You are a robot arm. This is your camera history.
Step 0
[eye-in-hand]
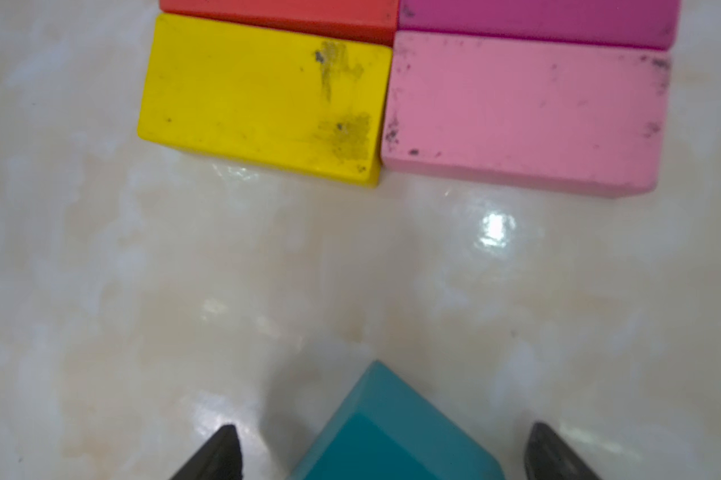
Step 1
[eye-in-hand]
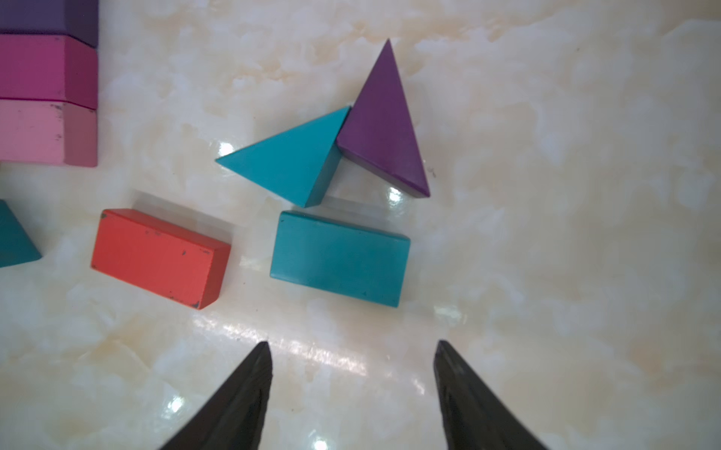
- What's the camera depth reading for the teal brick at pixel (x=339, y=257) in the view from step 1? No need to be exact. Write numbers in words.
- One hundred fourteen millimetres.
